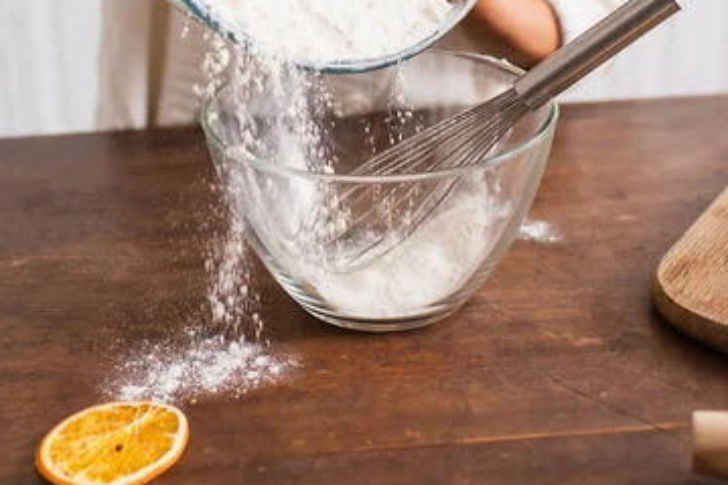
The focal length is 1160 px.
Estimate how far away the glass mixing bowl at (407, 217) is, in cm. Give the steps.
Edge pixels: (202, 126), (557, 126)
Physical size: about 24.8 cm
Size in pixels = 557 - 202 = 355 px
Distance = focal length * physical size / size in pixels = 1160 * 24.8 / 355 = 81.0 cm
